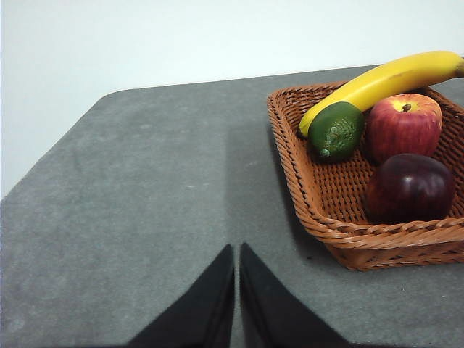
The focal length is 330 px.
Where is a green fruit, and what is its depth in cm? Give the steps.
Pixel: (336, 130)
Edge pixels: (318, 159), (352, 105)
Apparent size = sqrt((352 - 318)**2 + (159 - 105)**2) = 64 px
True size ~ 7.2 cm
Depth = focal length * true size / apparent size = 330 * 7.2 / 64 = 37.1 cm
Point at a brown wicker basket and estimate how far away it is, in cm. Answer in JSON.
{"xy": [326, 191], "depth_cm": 32.9}
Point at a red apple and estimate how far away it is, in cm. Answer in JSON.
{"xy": [403, 123], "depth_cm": 30.8}
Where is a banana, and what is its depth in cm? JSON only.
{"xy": [404, 74], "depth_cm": 37.8}
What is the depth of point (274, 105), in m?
0.40
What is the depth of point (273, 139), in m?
0.46
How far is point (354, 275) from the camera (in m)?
0.25
